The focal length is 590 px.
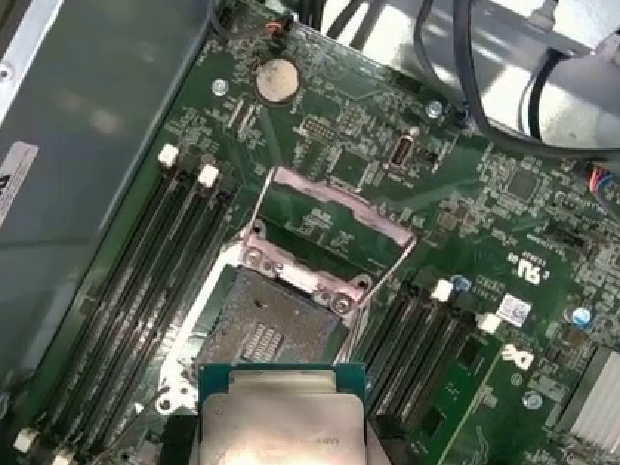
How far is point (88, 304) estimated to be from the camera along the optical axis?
27.3 centimetres

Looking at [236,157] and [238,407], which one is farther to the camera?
[236,157]

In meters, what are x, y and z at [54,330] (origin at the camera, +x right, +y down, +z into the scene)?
(-0.124, 0.048, 0.274)

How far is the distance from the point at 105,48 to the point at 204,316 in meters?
0.137

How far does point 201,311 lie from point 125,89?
11.1cm

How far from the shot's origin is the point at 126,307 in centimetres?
27.4

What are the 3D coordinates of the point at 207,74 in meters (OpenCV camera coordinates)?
(-0.049, -0.075, 0.274)

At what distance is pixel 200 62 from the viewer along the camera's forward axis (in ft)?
0.899

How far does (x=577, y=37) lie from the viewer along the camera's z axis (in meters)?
0.197

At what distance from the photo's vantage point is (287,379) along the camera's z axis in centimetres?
16.2

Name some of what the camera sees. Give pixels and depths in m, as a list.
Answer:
- cpu cover [341,200]: 0.274 m

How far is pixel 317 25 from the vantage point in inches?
11.24

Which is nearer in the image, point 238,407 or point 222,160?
point 238,407

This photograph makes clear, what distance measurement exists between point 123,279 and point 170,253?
2.7 cm

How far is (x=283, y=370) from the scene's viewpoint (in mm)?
165

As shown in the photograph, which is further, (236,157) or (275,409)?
(236,157)

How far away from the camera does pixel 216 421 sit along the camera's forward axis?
0.503 ft

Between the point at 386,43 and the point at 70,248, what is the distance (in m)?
0.178
